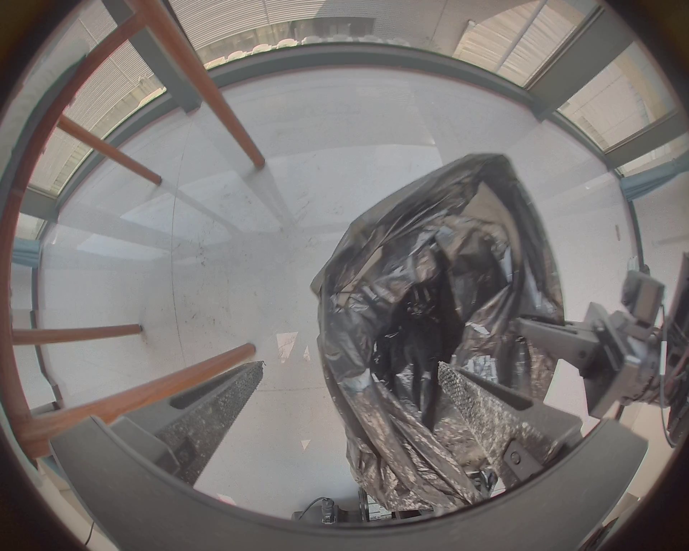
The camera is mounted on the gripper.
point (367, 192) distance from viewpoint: 39 centimeters
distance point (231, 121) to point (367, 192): 30 centimeters
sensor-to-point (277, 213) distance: 37 centimeters
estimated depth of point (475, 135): 42 centimeters
